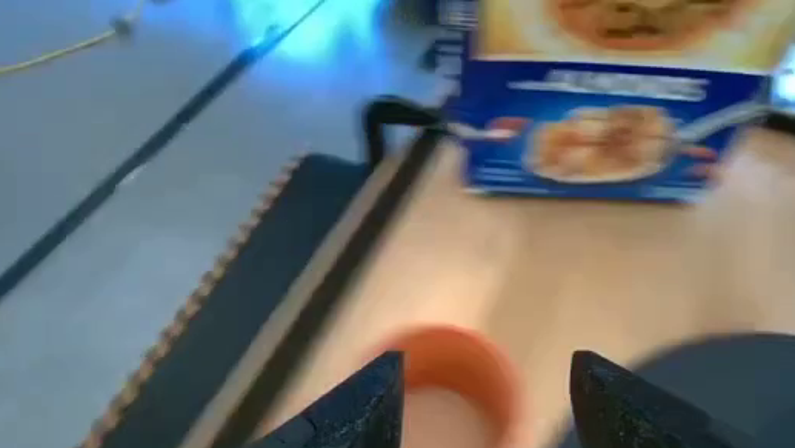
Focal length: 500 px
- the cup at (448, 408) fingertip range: 22.5 centimeters
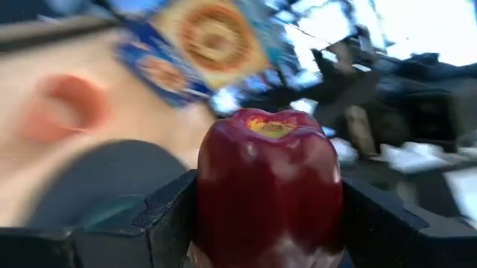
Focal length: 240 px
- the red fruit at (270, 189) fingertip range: 3.4 centimeters
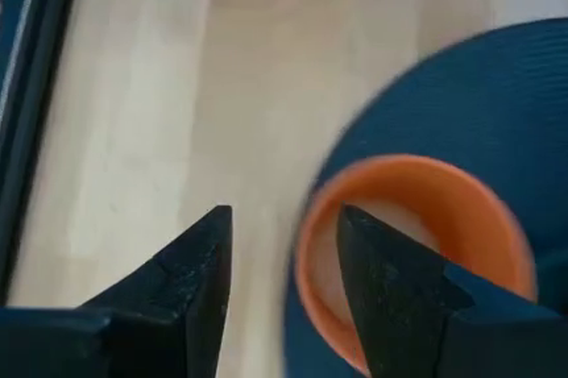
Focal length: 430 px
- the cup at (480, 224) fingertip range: 12.1 centimeters
